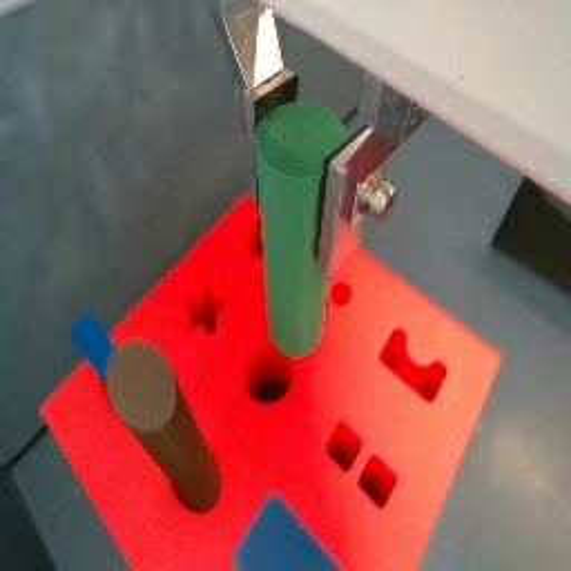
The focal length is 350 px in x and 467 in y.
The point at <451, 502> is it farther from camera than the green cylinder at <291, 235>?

Yep.

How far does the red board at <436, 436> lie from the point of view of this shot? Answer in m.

0.221

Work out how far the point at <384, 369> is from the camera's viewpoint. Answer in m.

0.243

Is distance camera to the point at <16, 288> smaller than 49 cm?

Yep.

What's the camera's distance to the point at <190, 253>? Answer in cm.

29.6

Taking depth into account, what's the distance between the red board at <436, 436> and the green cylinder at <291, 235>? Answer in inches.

6.1

